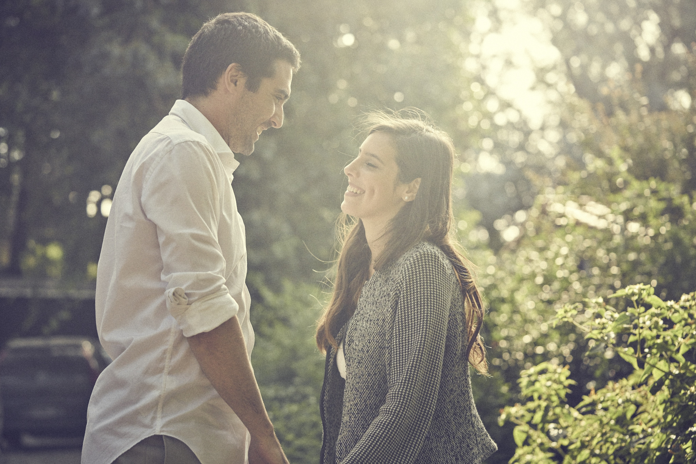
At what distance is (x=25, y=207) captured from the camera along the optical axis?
14727 mm

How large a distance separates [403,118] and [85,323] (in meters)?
16.8

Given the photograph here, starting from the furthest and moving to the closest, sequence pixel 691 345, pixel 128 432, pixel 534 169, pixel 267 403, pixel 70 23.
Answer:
pixel 534 169, pixel 70 23, pixel 267 403, pixel 691 345, pixel 128 432

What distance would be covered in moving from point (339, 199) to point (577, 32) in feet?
57.8

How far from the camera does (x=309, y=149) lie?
1012cm

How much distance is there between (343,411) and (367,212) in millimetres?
757

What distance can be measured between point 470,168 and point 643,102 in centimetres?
599

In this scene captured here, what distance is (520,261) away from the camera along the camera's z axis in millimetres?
6227

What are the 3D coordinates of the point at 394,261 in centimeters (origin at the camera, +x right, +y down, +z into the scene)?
(17, 11, 213)

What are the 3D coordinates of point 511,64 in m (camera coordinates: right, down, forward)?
(6.96, -7.14, 25.20)

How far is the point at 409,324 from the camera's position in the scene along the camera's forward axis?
6.15 ft

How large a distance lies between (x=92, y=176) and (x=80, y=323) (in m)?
8.89

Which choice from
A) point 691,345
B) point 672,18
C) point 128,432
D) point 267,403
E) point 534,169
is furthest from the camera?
point 534,169

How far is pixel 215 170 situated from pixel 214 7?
8.16 metres

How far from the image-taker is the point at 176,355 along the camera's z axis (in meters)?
1.69

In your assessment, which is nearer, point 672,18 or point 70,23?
point 70,23

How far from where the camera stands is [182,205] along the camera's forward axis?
1649 mm

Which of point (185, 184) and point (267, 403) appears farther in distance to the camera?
point (267, 403)

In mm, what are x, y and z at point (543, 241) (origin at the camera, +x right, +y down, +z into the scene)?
(1949, 97, 5891)

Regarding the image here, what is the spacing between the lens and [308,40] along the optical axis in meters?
9.84

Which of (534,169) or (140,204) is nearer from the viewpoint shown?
(140,204)

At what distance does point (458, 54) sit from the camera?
1293 cm

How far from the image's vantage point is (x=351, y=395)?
2062 mm
